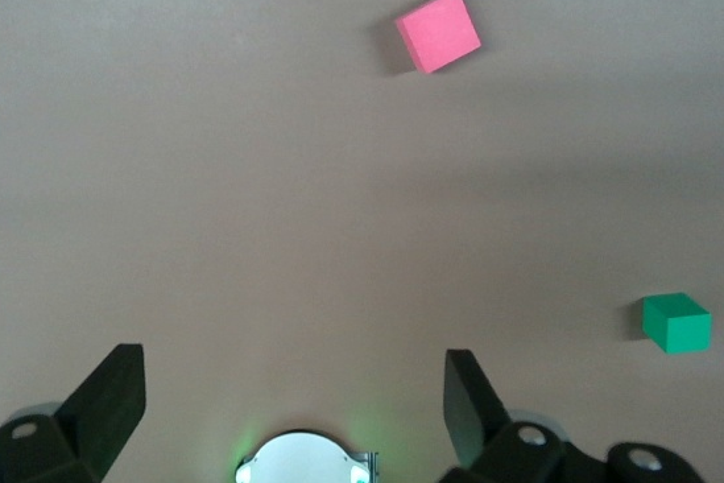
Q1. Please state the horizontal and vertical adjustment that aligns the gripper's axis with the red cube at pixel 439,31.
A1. Move the gripper 11.9 cm right and 18.0 cm up.

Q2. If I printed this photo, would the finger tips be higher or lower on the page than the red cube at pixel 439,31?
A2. The finger tips are lower in the photo.

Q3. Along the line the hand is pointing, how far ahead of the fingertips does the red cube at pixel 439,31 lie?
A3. It's 34.7 cm.

